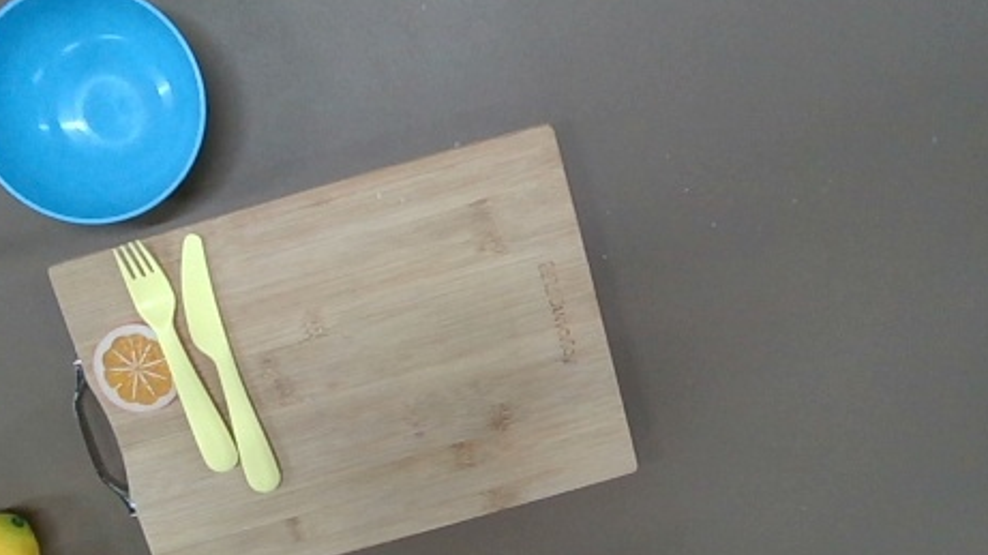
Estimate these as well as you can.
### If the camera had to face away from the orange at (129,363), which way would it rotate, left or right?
right

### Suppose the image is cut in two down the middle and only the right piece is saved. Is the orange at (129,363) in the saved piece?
no

